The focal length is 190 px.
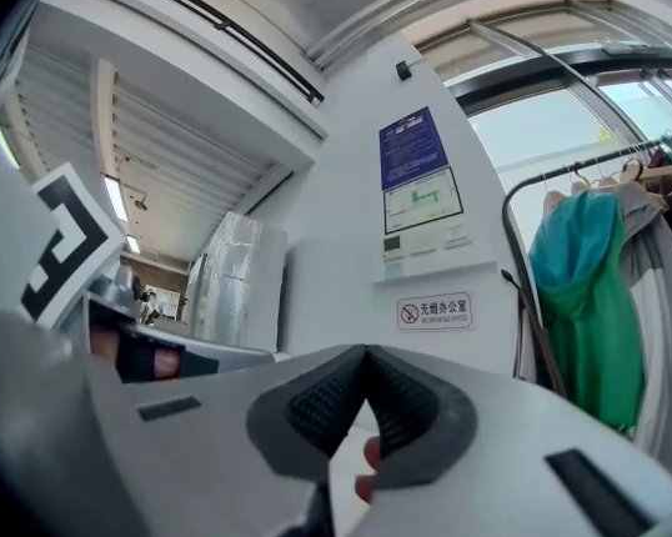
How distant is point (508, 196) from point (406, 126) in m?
0.642

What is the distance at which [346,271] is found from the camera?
0.830 m

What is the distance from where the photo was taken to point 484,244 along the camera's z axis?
0.429m

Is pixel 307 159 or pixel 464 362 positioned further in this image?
pixel 307 159

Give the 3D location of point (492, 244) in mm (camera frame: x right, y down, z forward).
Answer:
(433, -61, 413)

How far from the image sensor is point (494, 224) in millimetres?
419

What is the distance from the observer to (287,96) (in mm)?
1096

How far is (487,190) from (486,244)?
0.187 metres

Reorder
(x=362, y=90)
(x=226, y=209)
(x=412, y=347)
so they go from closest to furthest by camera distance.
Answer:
(x=412, y=347), (x=362, y=90), (x=226, y=209)

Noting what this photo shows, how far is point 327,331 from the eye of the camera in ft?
2.709

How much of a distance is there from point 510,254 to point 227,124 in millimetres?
1713

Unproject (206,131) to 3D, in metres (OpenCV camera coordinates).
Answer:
(-1.231, -1.198, 1.334)

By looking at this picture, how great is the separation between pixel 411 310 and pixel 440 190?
1.415ft

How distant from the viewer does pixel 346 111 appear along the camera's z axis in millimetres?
1284

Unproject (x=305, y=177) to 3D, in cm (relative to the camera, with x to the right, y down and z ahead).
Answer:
(-25.7, -70.9, 139.8)

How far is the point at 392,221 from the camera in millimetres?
677

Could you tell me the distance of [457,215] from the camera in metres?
0.500

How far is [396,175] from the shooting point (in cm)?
71.8

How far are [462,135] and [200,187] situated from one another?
2.745 m

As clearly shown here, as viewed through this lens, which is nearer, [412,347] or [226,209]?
[412,347]

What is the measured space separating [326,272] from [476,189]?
72.1cm

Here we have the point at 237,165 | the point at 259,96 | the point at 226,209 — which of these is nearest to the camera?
the point at 259,96
